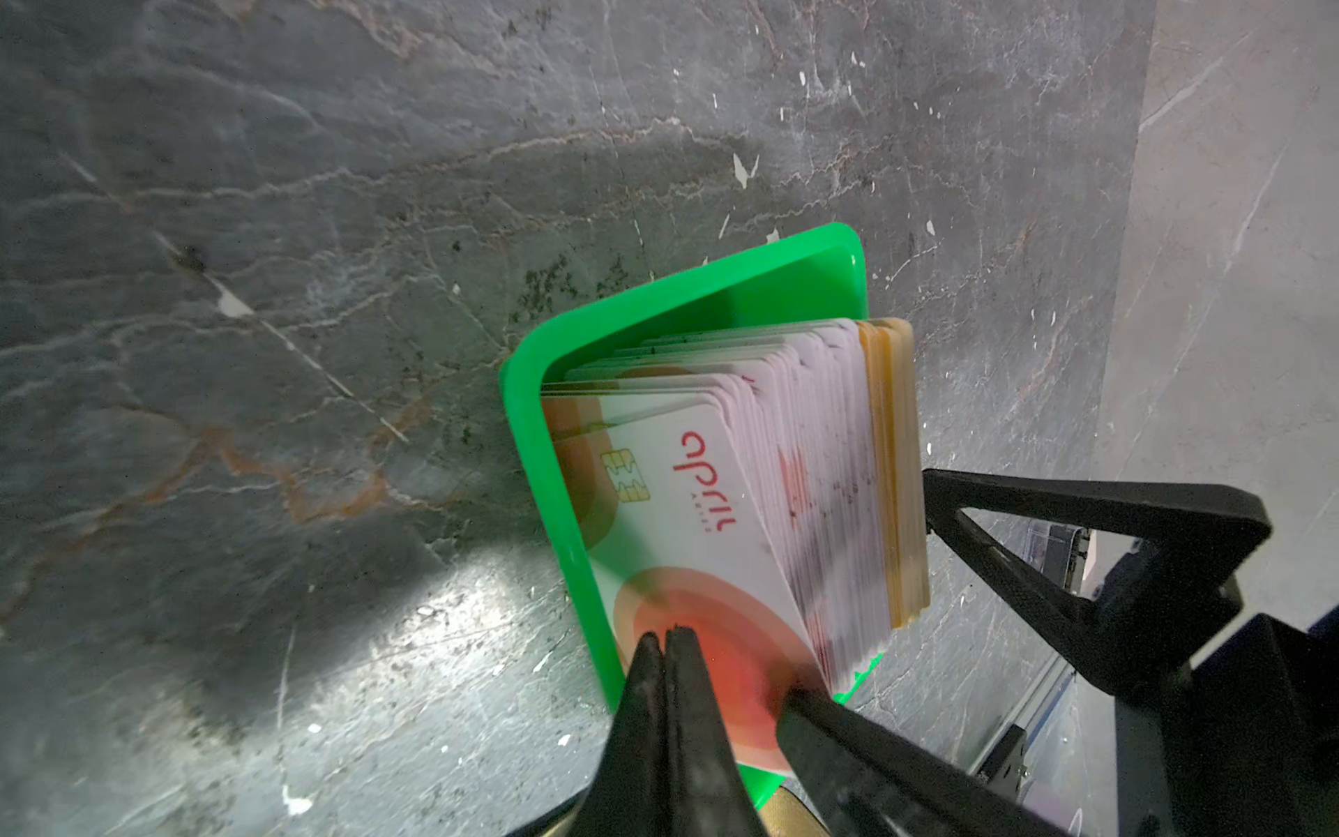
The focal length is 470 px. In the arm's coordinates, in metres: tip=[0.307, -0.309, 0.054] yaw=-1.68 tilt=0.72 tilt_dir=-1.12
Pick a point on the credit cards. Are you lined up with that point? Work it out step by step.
Credit cards: pixel (731, 492)
Going straight down, the gripper lands at: (571, 582)
Offset right in the picture: about 0.005 m
Offset up in the picture: about 0.036 m
Picture right, in the arm's axes = (cos(yaw), sin(yaw)) = (cos(-1.68), sin(-1.68)) = (-0.109, -0.994)
Picture up, in the arm's axes = (-sin(yaw), cos(yaw)) = (0.994, -0.109)
Move = offset right * picture right + offset up * picture up = 0.005 * (-0.109, -0.994) + 0.036 * (0.994, -0.109) = (0.035, -0.009) m
New position = tip + move = (0.307, -0.309) + (0.035, -0.009) = (0.342, -0.318) m
Length of the move = sqrt(0.035^2 + (-0.009)^2) = 0.036 m
Lined up (within 0.02 m)? 0.036 >= 0.02, so no
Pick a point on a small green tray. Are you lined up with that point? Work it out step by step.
Small green tray: pixel (674, 290)
Going straight down, the gripper lands at: (571, 582)
Offset right in the picture: about 0.001 m
Offset up in the picture: about 0.070 m
Picture right, in the arm's axes = (cos(yaw), sin(yaw)) = (cos(-1.68), sin(-1.68)) = (-0.109, -0.994)
Picture up, in the arm's axes = (-sin(yaw), cos(yaw)) = (0.994, -0.109)
Move = offset right * picture right + offset up * picture up = 0.001 * (-0.109, -0.994) + 0.070 * (0.994, -0.109) = (0.069, -0.009) m
New position = tip + move = (0.307, -0.309) + (0.069, -0.009) = (0.376, -0.318) m
Length of the move = sqrt(0.069^2 + (-0.009)^2) = 0.070 m
Lined up (within 0.02 m)? 0.070 >= 0.02, so no
